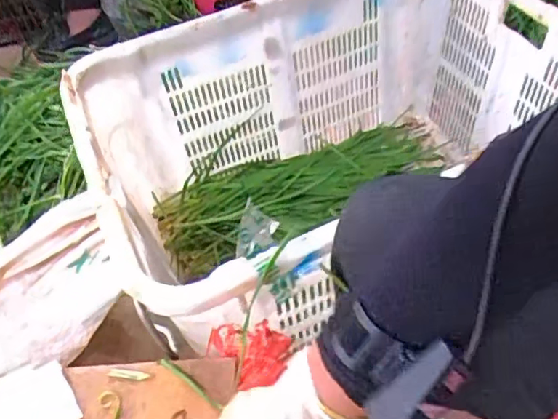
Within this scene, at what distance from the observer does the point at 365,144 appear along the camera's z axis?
1103 millimetres

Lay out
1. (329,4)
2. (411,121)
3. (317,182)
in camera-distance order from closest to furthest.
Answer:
1. (329,4)
2. (317,182)
3. (411,121)

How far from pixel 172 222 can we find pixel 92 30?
786 millimetres

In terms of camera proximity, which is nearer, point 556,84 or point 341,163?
point 556,84

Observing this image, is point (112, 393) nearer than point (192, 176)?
Yes

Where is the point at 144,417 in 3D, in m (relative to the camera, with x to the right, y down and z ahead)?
(-0.132, 0.204, 0.566)

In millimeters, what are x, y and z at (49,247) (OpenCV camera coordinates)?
(-326, 54, 816)

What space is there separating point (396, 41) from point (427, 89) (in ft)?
0.427

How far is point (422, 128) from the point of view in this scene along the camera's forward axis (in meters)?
1.159

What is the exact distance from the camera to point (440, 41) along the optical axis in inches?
41.55

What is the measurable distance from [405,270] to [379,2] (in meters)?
0.646

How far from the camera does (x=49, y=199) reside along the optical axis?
1129 mm

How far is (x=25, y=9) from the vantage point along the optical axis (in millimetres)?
1577

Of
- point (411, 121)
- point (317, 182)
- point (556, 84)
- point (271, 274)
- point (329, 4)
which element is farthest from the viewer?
point (411, 121)

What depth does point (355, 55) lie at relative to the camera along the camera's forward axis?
104.2 cm

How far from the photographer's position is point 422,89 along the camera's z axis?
1.117 metres

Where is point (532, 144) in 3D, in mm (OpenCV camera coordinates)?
(139, -36, 303)

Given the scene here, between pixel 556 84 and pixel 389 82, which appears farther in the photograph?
pixel 389 82

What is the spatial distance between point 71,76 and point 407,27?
0.595 meters

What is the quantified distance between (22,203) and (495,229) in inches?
42.59

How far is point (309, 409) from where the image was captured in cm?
39.1

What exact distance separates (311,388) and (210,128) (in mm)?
703

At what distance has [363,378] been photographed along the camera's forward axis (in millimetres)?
372
